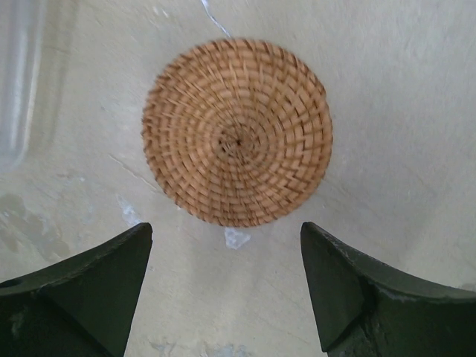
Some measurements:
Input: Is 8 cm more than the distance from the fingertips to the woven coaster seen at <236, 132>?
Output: yes
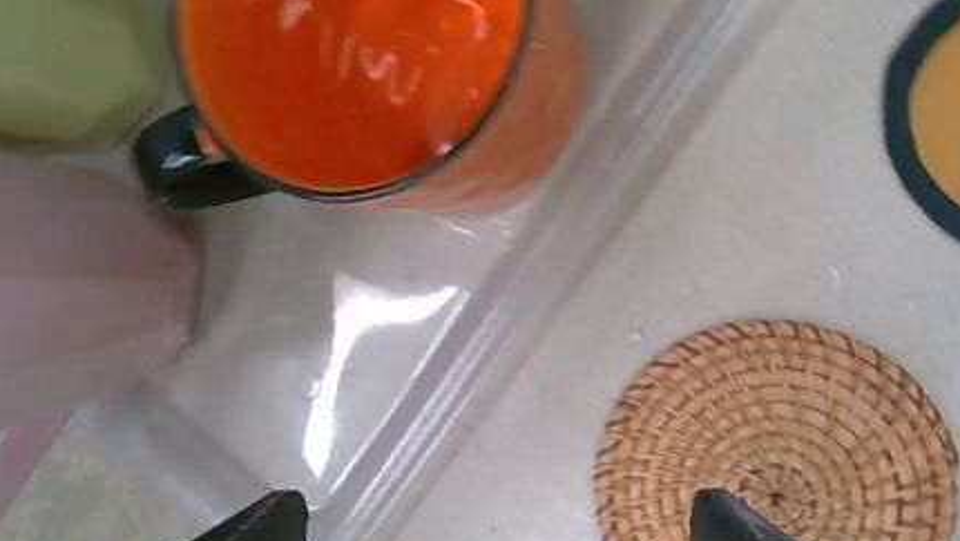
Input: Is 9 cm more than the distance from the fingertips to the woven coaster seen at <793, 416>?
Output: no
